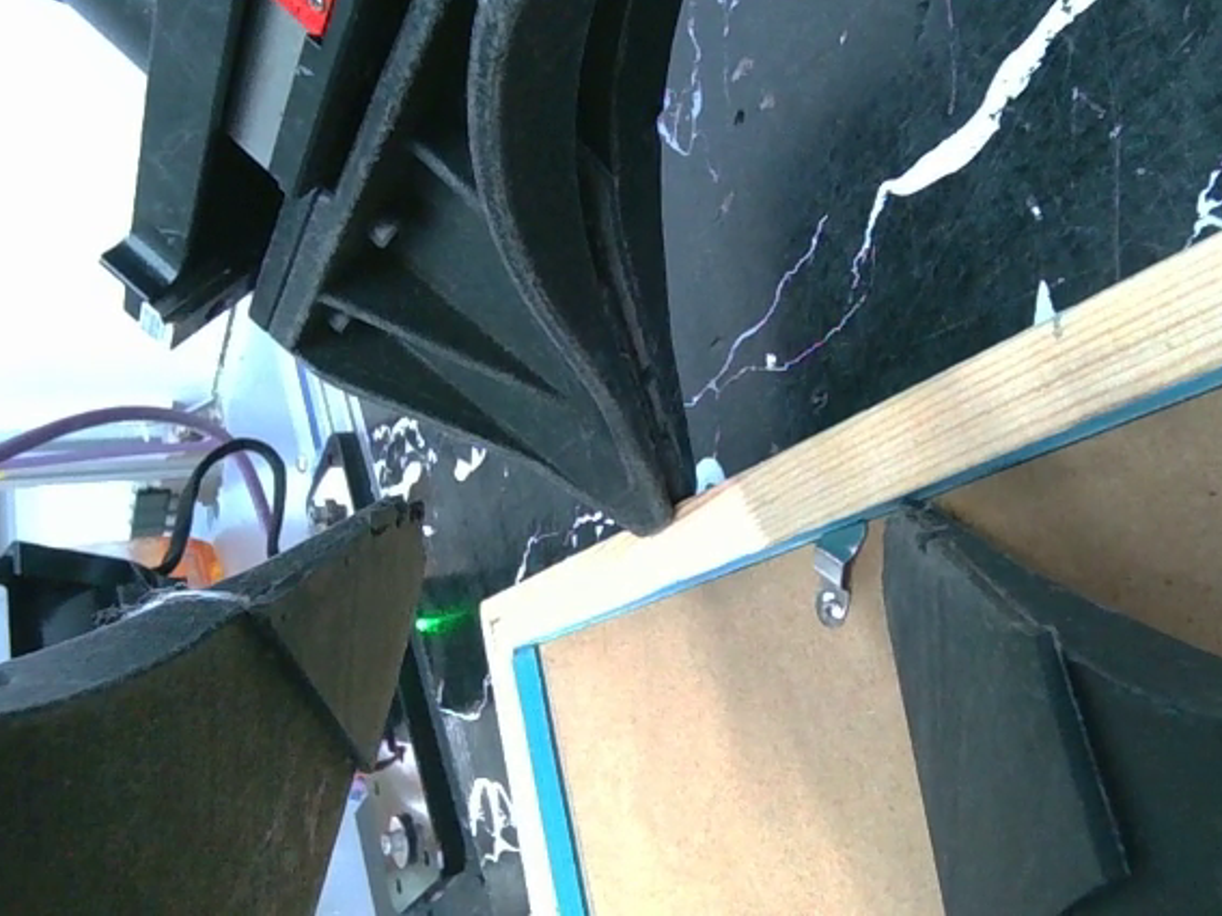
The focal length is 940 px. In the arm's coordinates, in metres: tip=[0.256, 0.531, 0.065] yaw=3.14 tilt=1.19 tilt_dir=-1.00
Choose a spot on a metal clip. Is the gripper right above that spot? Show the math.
Metal clip: at (837, 548)
Going straight down, the gripper lands at: (774, 509)
Offset right in the picture ≈ 0.006 m
Offset up in the picture ≈ -0.007 m
Picture right, in the arm's axes = (cos(yaw), sin(yaw)) = (cos(3.14), sin(3.14)) = (-1.000, 0.002)
Picture up, in the arm's axes = (-sin(yaw), cos(yaw)) = (-0.002, -1.000)
Move = offset right · picture right + offset up · picture up = 0.006 · (-1.000, 0.002) + (-0.007) · (-0.002, -1.000) = (-0.006, 0.007) m
Target = tip + move = (0.256, 0.531) + (-0.006, 0.007) = (0.250, 0.538) m
Distance to move = √((-0.006)² + 0.007²) = 0.009 m
Lined up (within 0.02 m)? 0.009 < 0.02, so yes
